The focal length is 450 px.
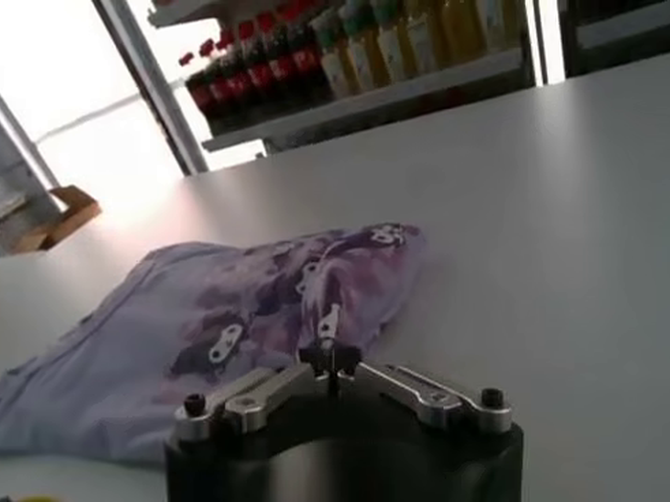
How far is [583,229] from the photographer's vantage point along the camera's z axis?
10.52 inches

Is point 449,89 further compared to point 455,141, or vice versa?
point 449,89

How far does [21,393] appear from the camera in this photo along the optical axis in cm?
29.8

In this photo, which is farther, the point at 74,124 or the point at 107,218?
the point at 74,124

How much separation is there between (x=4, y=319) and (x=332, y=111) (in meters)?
0.838

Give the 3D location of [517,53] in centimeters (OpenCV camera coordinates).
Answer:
(35.6, -38.4, 89.7)

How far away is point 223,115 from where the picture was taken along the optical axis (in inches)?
50.56

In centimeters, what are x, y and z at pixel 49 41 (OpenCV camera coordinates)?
(-141.1, -103.6, 218.0)

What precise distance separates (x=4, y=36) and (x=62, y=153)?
643mm

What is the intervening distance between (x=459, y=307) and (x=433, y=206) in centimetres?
12.6

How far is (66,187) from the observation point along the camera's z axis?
8.377ft

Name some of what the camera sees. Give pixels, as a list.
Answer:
- T-shirt (217, 328)

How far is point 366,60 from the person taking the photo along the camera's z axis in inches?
41.12

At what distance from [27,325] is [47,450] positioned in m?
0.250

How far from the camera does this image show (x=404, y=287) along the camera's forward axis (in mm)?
265

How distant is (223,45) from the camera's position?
118.0 centimetres

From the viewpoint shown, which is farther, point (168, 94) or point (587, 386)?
point (168, 94)

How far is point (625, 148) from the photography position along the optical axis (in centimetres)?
32.3
